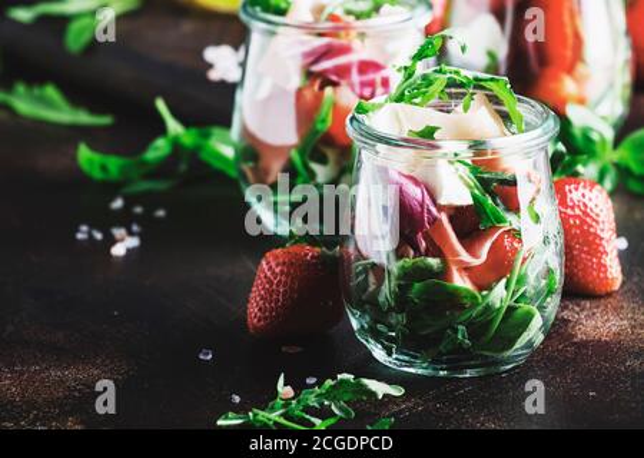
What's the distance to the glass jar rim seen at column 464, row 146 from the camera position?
The camera is 66.0 centimetres from the glass jar rim seen at column 464, row 146.
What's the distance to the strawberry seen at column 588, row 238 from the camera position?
The camera is 74.4 centimetres from the strawberry seen at column 588, row 238.
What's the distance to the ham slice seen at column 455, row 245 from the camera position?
The camera is 66.3 centimetres from the ham slice seen at column 455, row 245.
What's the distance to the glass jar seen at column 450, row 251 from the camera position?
The camera is 66.3 centimetres from the glass jar seen at column 450, row 251.
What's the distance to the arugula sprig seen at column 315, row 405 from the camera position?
The camera is 67.2 centimetres from the arugula sprig seen at column 315, row 405.
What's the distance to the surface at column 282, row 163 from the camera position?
The camera is 80.2 centimetres from the surface at column 282, row 163.
